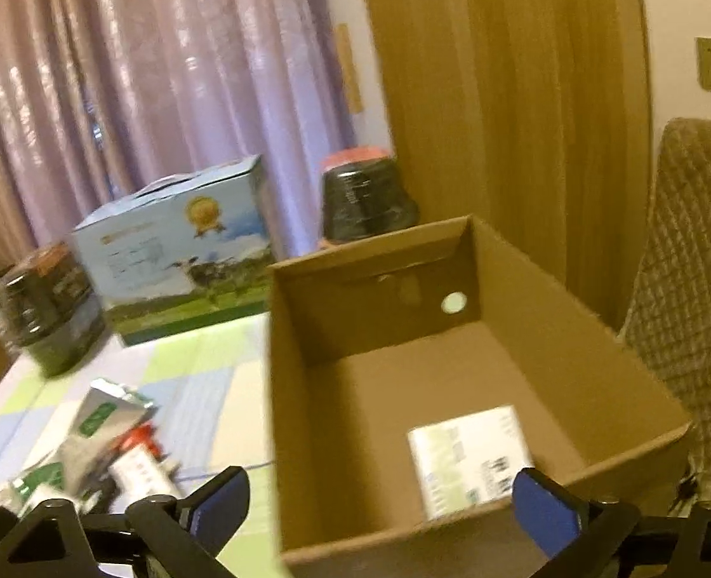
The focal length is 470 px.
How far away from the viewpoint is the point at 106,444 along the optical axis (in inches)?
17.59

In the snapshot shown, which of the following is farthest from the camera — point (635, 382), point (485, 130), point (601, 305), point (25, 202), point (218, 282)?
point (25, 202)

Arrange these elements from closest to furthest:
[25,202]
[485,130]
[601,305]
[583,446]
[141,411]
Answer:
[583,446] → [141,411] → [485,130] → [601,305] → [25,202]

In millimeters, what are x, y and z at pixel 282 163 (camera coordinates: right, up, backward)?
(-237, 413, -1508)

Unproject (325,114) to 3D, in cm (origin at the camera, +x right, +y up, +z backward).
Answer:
(-9.9, 55.6, -144.2)

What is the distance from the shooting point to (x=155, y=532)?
7.3cm

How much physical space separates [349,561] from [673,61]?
883 millimetres

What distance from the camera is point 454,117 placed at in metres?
0.729

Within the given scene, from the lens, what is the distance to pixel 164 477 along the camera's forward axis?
37.7 centimetres

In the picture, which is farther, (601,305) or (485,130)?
(601,305)

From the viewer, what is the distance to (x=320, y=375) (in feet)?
1.656

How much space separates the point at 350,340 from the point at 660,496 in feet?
1.190

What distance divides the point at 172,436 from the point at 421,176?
549 millimetres

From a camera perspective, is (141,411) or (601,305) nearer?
(141,411)

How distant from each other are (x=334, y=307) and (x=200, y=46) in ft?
4.101

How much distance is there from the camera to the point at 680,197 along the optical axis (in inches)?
25.00

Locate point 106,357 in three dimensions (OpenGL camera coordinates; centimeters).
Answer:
(-38.6, -9.4, -66.0)

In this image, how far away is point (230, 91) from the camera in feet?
4.559

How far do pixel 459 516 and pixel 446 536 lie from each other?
1.2 cm

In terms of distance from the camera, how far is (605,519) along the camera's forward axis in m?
0.074

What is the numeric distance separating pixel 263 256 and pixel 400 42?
1.293ft

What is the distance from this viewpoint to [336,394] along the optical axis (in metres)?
0.476

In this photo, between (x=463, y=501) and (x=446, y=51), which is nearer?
(x=463, y=501)
